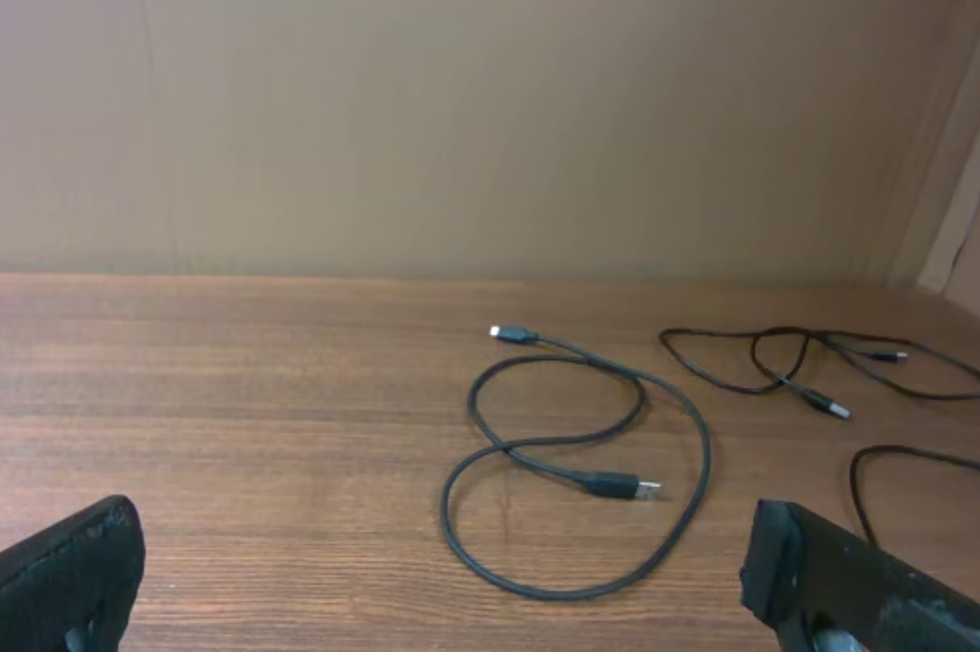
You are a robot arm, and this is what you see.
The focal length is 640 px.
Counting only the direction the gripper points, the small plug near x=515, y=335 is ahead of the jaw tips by 394 millimetres.
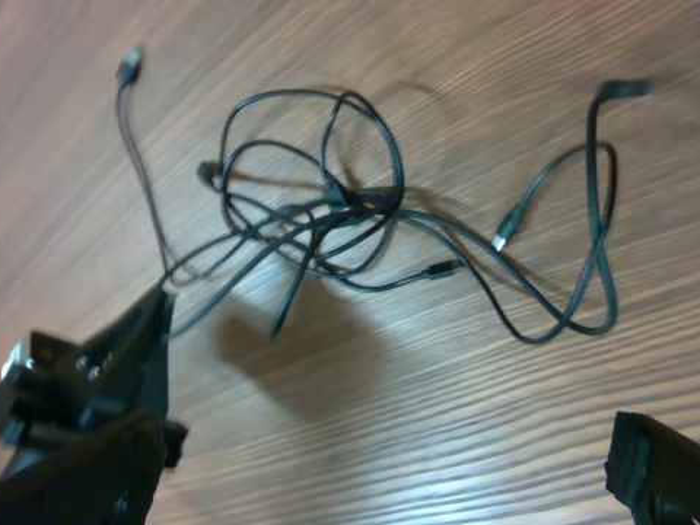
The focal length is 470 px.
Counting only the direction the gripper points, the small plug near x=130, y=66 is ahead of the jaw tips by 369 millimetres.
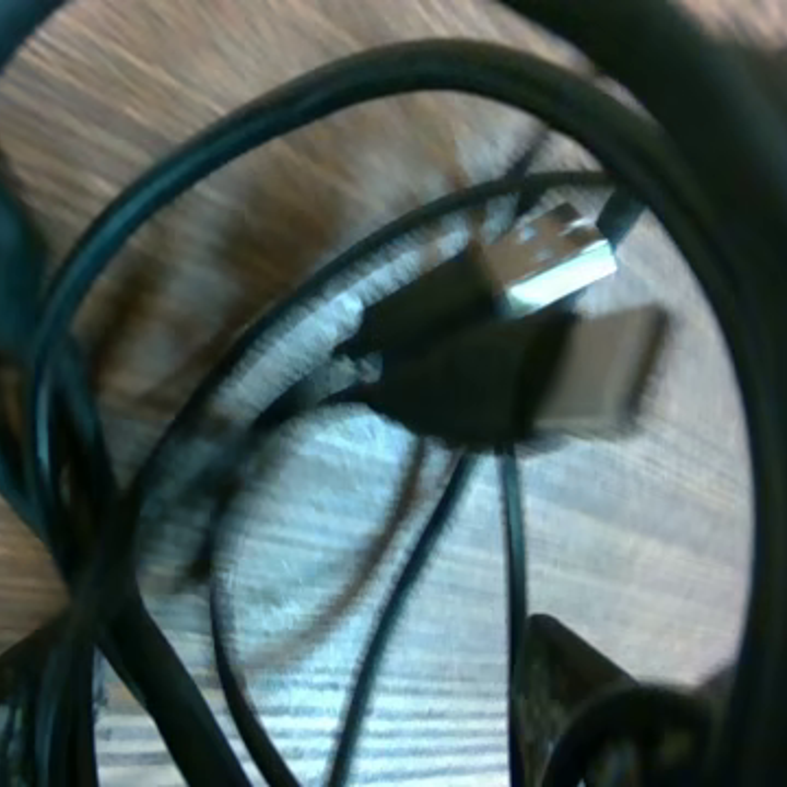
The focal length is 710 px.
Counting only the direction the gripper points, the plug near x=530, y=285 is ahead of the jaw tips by 26 millimetres.
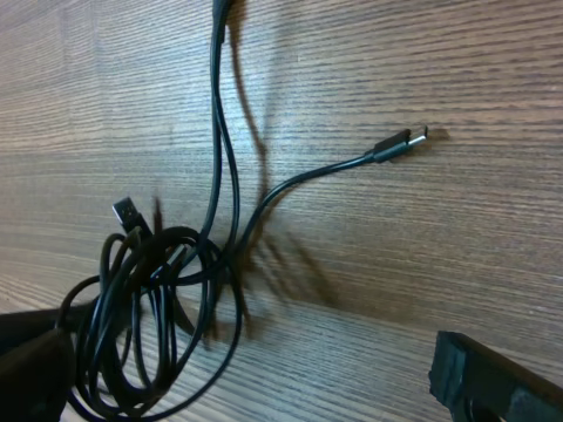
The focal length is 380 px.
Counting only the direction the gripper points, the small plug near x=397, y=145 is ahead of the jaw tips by 84 millimetres.
